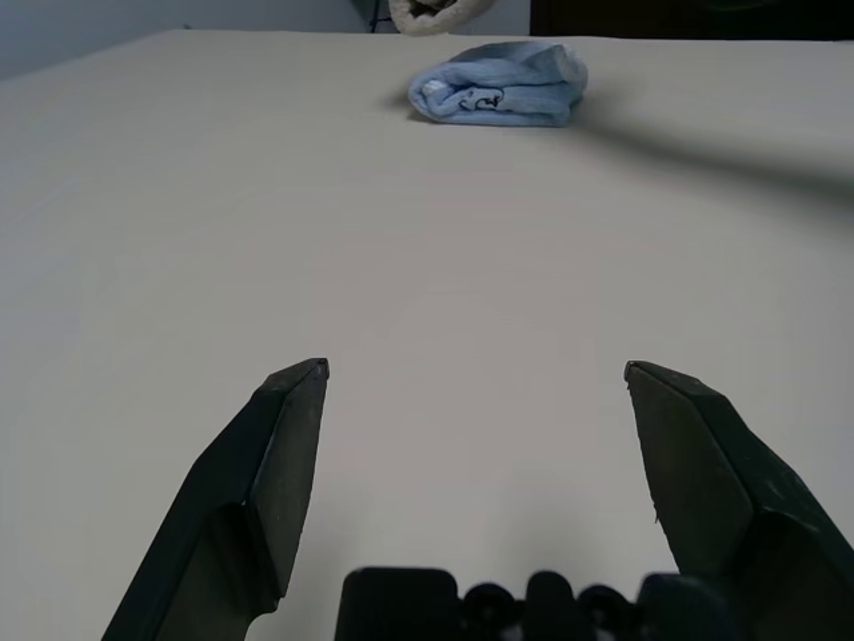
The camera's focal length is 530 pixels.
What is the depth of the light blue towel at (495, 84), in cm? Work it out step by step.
Real size ≈ 16.3 cm
Endpoints: (411, 84), (586, 84)
Apparent size = 586 − 411 = 175 px
Distance from the camera = focal length × real size / apparent size = 530 × 16.3 / 175 = 49.4 cm
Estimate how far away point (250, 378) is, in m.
0.259
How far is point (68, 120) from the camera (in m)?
0.624
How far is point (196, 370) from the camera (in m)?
0.268
